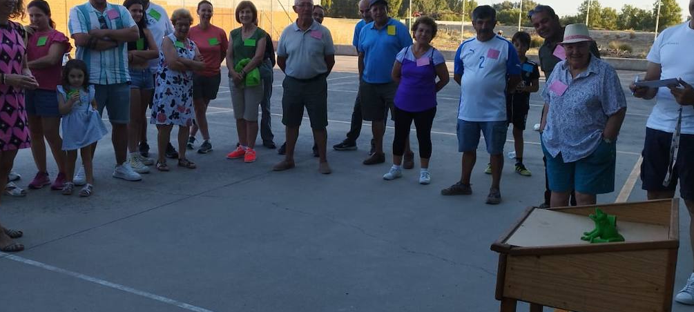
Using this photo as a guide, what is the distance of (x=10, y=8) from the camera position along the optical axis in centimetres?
431

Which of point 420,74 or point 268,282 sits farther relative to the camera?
point 420,74

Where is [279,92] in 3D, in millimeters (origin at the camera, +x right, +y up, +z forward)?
(-1430, 1350, 14191)

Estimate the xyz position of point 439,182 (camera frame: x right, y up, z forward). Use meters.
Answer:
(0.93, -0.27, 6.85)

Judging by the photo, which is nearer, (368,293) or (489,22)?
(368,293)

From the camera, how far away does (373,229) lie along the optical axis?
5271 mm

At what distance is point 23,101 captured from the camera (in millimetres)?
4501

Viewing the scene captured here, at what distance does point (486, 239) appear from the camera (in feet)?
16.8

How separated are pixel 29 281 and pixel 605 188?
3574 millimetres

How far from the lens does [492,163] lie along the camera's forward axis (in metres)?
6.12

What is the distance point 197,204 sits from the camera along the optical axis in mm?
5786

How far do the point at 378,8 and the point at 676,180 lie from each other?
13.2ft

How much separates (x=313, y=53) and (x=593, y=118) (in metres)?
3.40

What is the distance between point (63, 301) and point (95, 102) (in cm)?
276

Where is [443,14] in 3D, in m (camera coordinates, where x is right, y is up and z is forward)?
(5.05, 7.42, 35.24)

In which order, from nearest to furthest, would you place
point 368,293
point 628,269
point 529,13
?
point 628,269 → point 368,293 → point 529,13

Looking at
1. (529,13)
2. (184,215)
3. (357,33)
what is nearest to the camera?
(184,215)

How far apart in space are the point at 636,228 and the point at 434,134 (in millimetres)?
6846

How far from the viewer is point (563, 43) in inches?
164

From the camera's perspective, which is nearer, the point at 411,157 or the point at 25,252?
the point at 25,252

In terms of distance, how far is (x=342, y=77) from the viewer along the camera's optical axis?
1878cm

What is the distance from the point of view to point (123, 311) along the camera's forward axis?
3.66 metres

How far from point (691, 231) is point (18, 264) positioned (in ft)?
13.6
